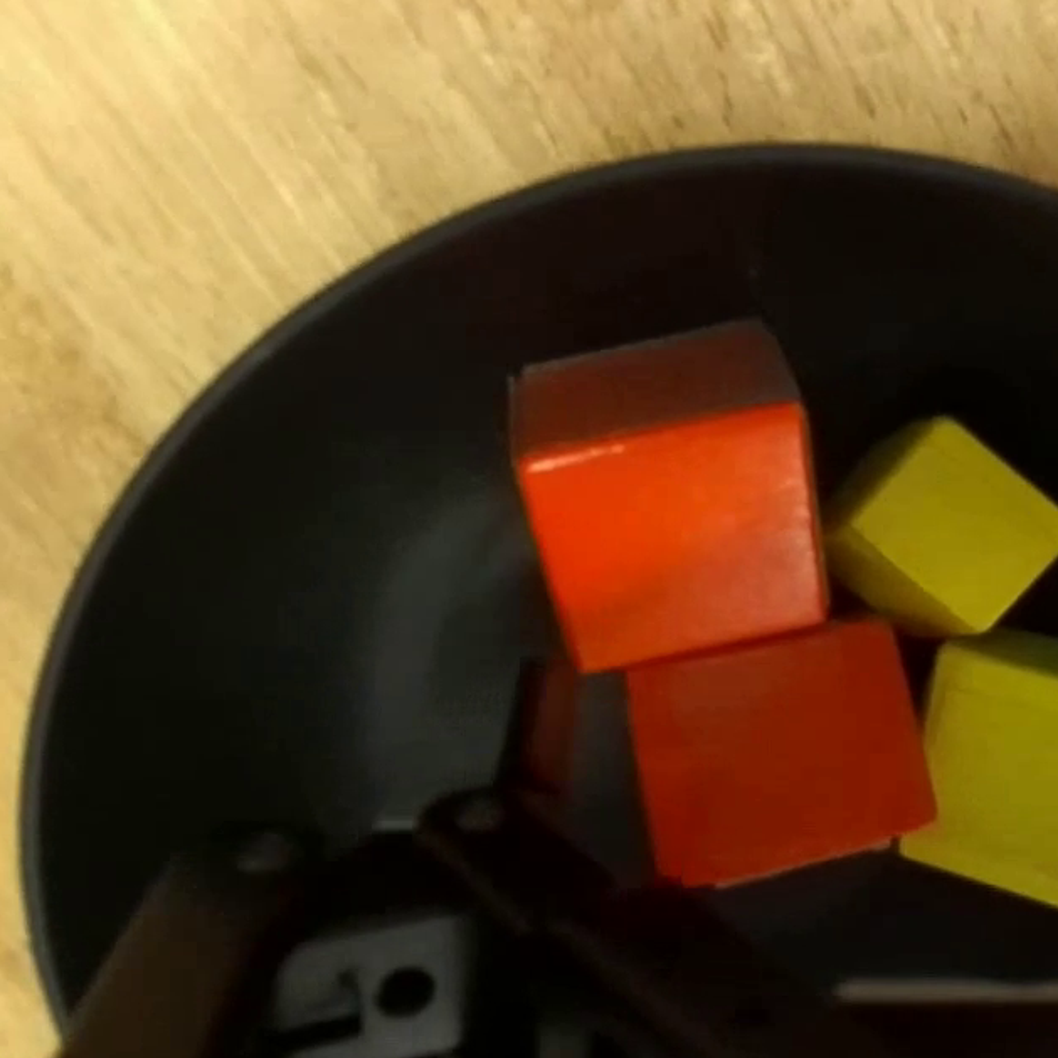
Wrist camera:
Q: Were the red block at (777, 742) swapped with the small yellow block at (949, 532), would the red block at (777, 742) move toward the right side of the frame?
A: yes
Q: If the red block at (777, 742) were moved halfway toward the small yellow block at (949, 532), would it then be left of the small yellow block at (949, 532) in the camera's view?
A: yes
Q: If this image were projected onto a see-through screen, is the bowl at (306, 611) on the left or right for viewers behind the screen?
A: right
Q: If you guide a person sharing the camera's view toward the bowl at (306, 611) by clock directions, with 12 straight ahead, is it closer to 9 o'clock or 3 o'clock?
A: 9 o'clock
